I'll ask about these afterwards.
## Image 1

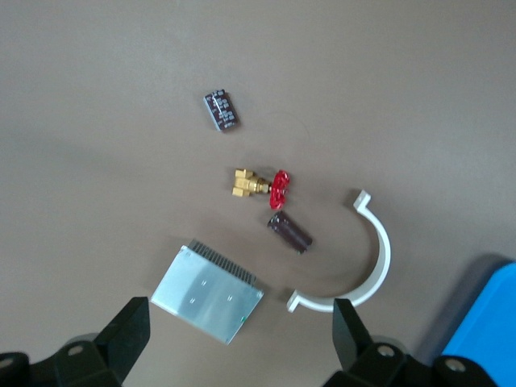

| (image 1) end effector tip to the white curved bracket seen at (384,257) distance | 32.2 cm |
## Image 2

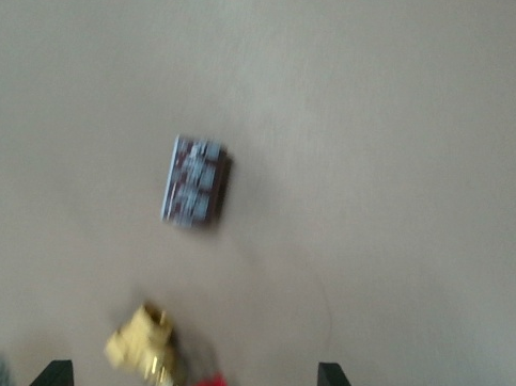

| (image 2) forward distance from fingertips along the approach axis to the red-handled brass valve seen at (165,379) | 6.4 cm |
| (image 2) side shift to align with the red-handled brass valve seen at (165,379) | 2.1 cm left |
